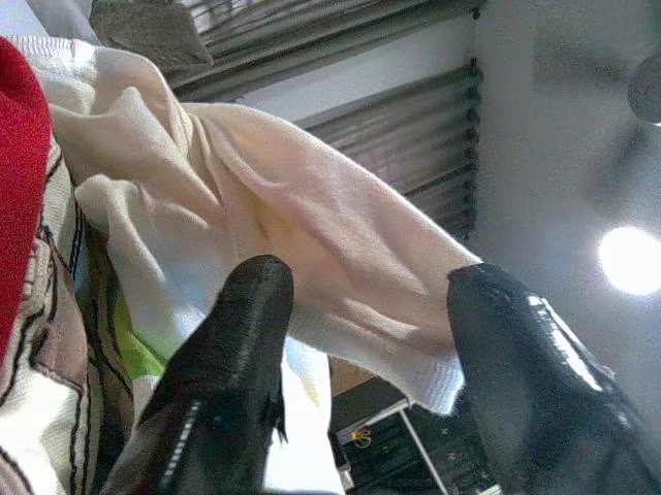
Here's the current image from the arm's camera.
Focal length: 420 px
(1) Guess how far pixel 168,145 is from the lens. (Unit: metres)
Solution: The camera sees pixel 168,145 at a depth of 0.145 metres.
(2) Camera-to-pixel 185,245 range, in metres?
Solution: The depth of pixel 185,245 is 0.131 metres.
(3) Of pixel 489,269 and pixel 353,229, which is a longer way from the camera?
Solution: Between pixel 489,269 and pixel 353,229, the one lying at greater depth is pixel 353,229.
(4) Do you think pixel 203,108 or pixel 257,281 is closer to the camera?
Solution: Between pixel 203,108 and pixel 257,281, the one that comes first in depth is pixel 257,281.
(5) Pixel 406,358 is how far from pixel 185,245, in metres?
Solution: As the crow flies, pixel 185,245 to pixel 406,358 is 0.076 metres.
